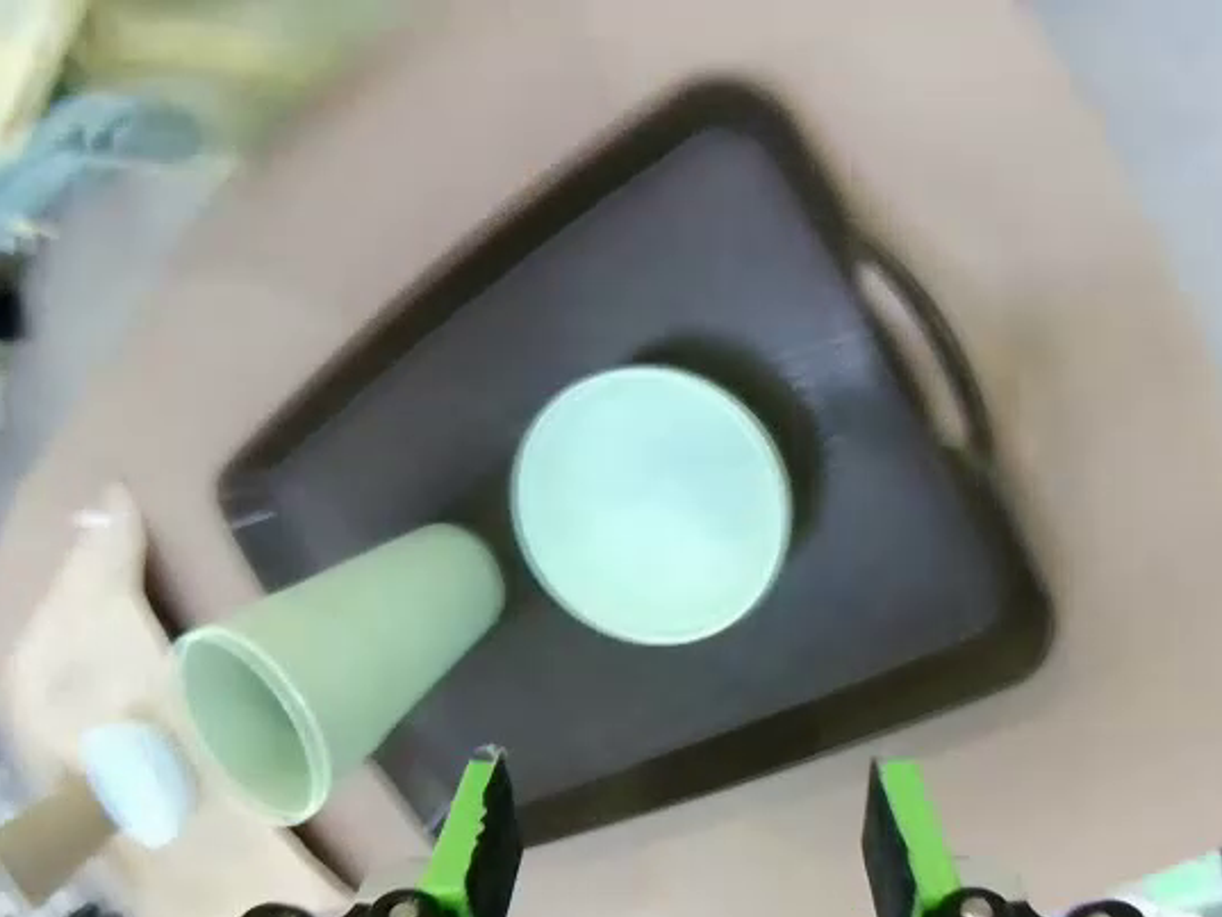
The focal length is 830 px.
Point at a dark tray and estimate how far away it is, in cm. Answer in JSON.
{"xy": [702, 249], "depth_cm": 33.8}
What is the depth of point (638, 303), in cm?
35.5
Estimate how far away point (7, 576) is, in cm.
64.6
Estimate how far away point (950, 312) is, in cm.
31.9
